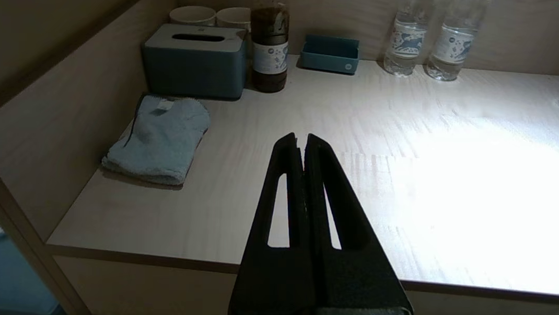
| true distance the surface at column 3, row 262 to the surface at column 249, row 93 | 53 centimeters |
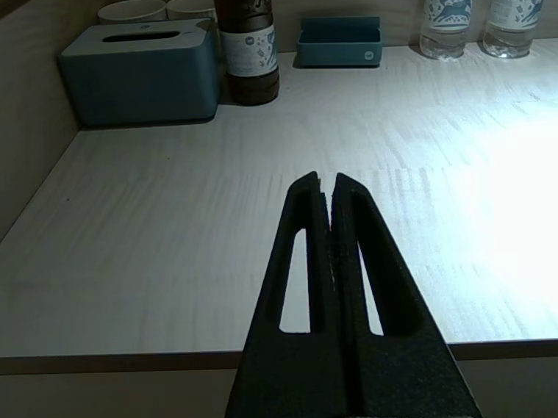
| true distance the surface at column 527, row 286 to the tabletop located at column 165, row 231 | 28 centimeters |
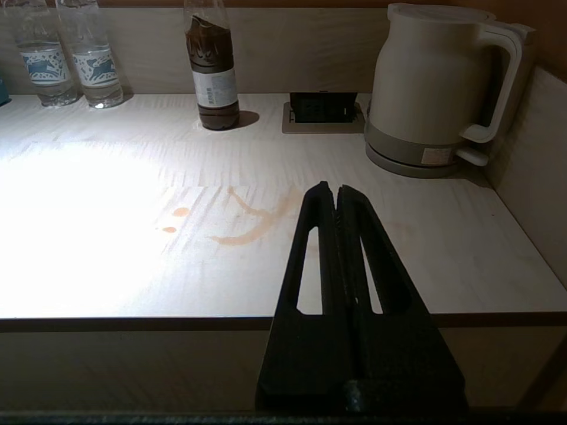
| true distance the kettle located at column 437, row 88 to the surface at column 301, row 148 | 21 centimeters |
